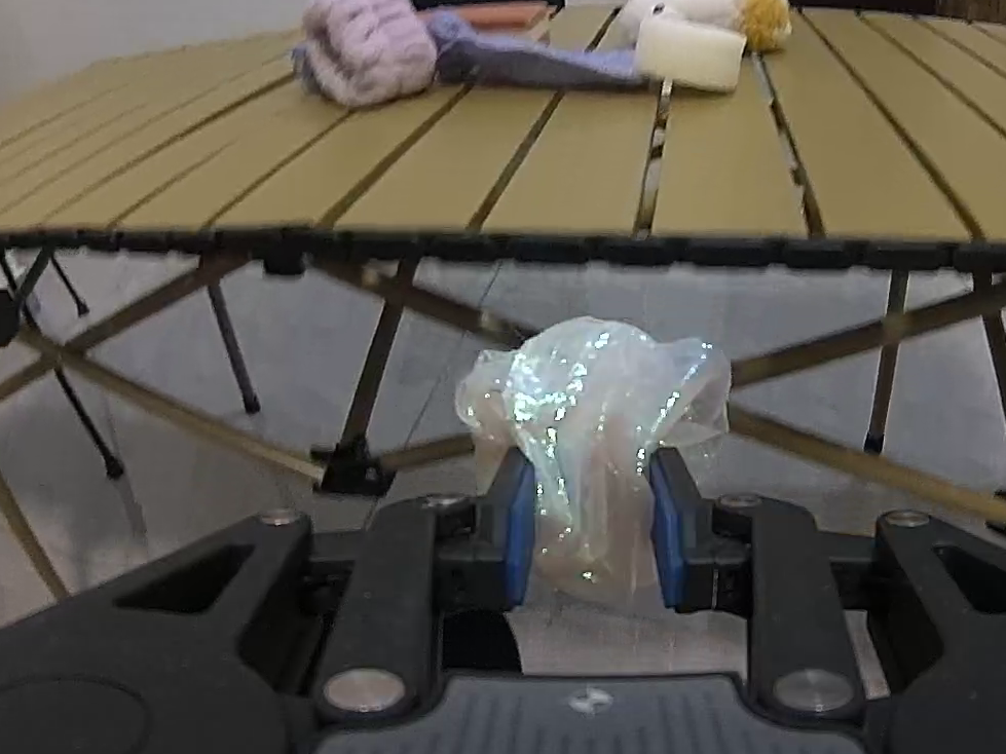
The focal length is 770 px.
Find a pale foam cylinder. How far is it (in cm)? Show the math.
Position in the image: (684, 52)
Endpoints: (637, 40), (739, 65)
Size in the image = sqrt((739 - 637)^2 + (65 - 40)^2) = 105 px
True size: about 5.7 cm
Distance = focal length * true size / size in the image = 770 * 5.7 / 105 = 41.8 cm
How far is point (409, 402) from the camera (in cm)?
99.7
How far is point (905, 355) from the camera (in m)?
1.028
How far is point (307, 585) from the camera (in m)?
0.082
